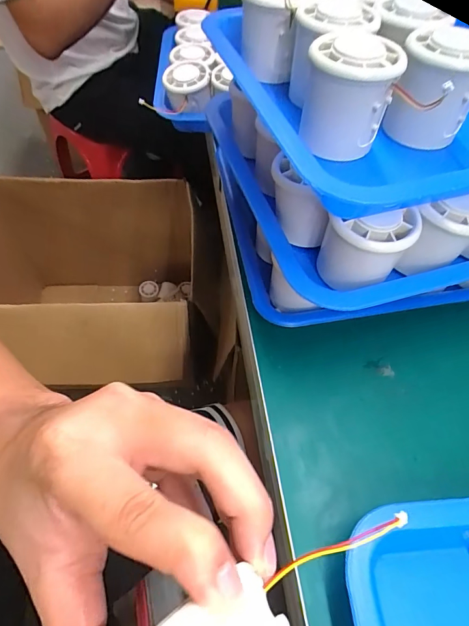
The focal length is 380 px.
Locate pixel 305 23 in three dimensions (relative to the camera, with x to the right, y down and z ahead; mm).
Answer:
(49, -199, 262)

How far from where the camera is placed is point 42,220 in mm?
1015

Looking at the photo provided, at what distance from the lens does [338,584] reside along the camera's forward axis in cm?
23.1

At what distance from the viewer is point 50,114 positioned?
96.2 centimetres

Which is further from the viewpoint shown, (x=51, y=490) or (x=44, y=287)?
(x=44, y=287)

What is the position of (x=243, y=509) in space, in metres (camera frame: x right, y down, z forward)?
(0.003, 0.068, 0.133)

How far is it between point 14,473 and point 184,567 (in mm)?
80

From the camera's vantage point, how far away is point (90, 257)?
1138 millimetres

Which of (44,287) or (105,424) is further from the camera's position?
(44,287)

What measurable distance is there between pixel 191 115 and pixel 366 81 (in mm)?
277

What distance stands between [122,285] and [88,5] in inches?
27.96

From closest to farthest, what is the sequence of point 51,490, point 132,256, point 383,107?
point 51,490, point 383,107, point 132,256

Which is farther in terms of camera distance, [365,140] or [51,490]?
[365,140]

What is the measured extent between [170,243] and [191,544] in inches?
39.86

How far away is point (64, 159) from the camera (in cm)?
116.9

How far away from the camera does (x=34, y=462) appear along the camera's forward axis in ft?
0.44

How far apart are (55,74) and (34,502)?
0.97m

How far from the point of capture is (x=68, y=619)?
0.445 ft

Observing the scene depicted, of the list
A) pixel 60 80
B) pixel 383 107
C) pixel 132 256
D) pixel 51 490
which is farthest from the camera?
pixel 132 256

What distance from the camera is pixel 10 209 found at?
3.189ft

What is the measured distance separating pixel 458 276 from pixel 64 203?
95.4 centimetres

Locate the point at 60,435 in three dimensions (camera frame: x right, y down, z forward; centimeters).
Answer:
(-6.1, 4.3, 13.5)

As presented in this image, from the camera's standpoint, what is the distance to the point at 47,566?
144 millimetres
